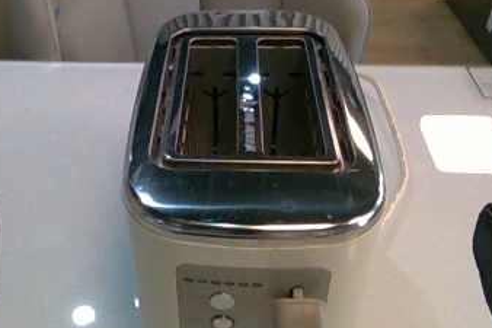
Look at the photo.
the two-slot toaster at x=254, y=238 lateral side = right
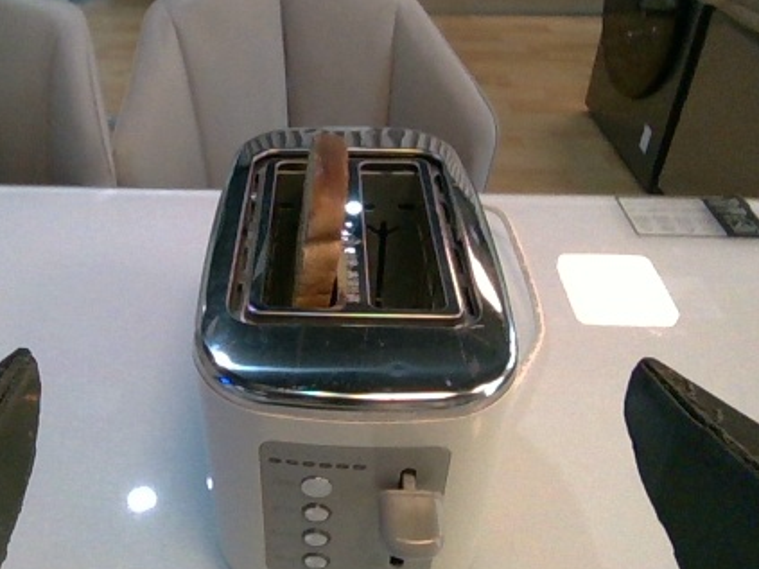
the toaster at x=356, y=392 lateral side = right
